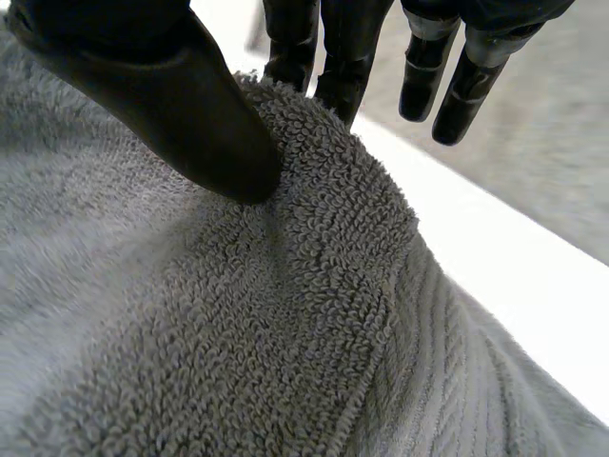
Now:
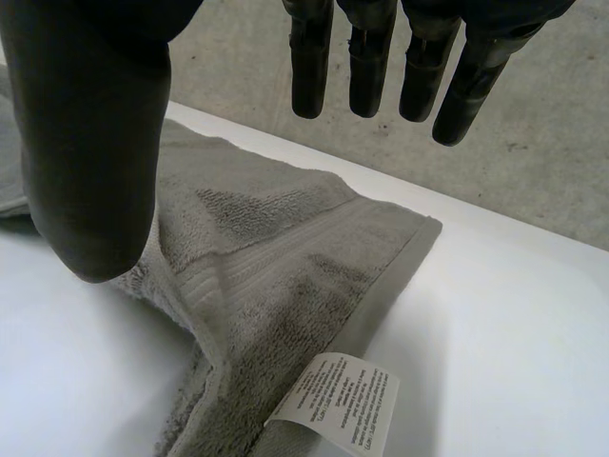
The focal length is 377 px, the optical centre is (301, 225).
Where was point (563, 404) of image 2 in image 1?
out of view
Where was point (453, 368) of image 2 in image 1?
out of view
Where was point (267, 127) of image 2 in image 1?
[449, 159]
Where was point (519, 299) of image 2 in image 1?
out of view
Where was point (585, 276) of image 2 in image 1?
out of view
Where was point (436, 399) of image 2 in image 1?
out of view
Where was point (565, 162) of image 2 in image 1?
out of view
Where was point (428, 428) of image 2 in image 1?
out of view
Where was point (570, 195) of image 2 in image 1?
out of view
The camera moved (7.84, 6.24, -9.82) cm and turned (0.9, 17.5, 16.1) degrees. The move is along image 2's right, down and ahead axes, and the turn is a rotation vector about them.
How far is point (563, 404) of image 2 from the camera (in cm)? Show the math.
Same point in image 1: out of view, so can't triangulate
Estimated depth ~ 22.4 cm
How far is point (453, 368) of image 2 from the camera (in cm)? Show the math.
Same point in image 1: out of view, so can't triangulate
Estimated depth ~ 22.8 cm
